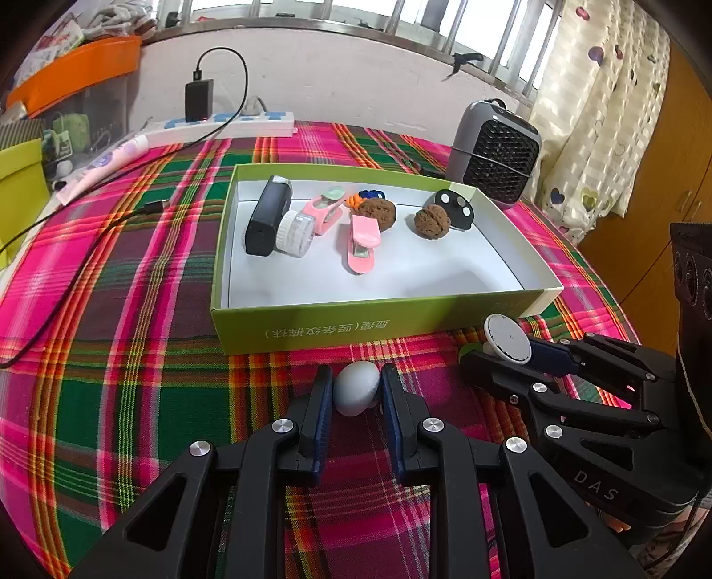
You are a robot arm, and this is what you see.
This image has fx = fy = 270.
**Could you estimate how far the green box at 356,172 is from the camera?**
Somewhere near 21.3 cm.

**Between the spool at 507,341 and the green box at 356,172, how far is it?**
The distance is about 17.5 cm.

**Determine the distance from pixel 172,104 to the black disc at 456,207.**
approx 56.4 cm

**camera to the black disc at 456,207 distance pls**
About 24.3 cm.

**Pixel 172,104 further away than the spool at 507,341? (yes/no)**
yes

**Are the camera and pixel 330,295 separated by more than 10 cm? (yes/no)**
yes

